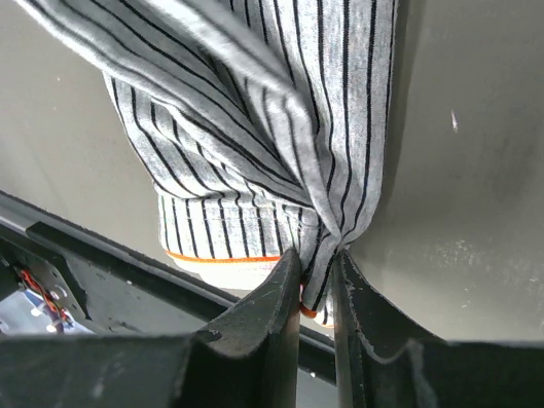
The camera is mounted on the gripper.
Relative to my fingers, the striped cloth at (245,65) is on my left.
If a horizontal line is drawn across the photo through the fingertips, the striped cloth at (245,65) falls above it.
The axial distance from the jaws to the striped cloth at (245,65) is 21 mm.
